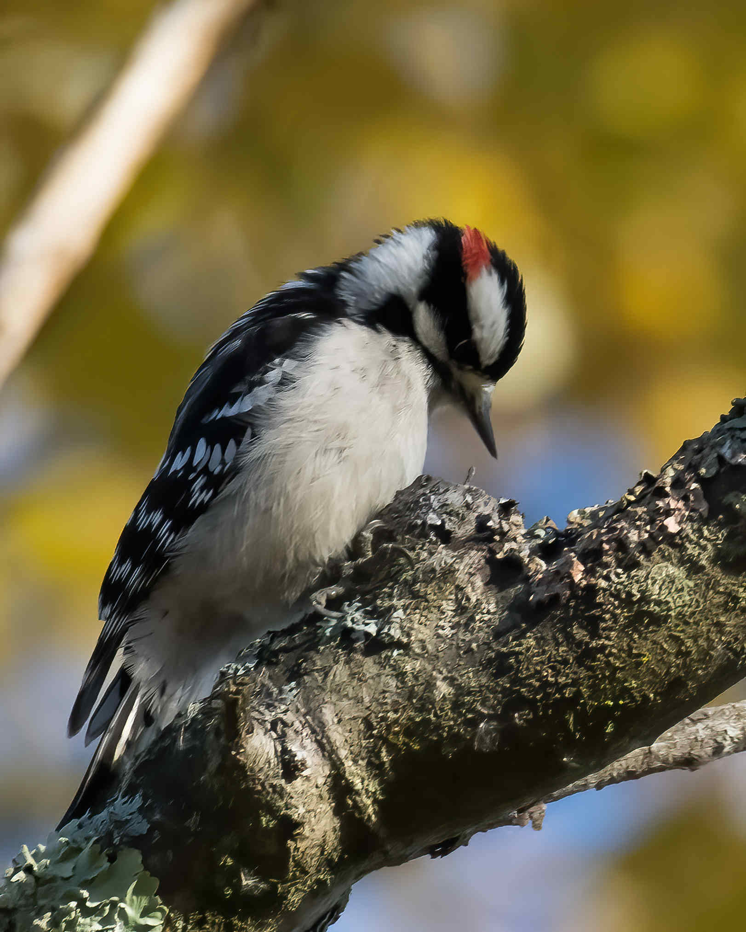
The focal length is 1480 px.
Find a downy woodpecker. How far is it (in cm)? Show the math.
Location: (289, 462)
Edges: (65, 821), (471, 229)
Apparent size = √((471 − 65)² + (821 − 229)²) = 718 px
True size ≈ 13.4 cm
Depth = focal length × true size / apparent size = 1480 × 13.4 / 718 = 27.6 cm
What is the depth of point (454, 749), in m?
0.194
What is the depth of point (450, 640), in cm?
20.0
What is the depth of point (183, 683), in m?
0.279
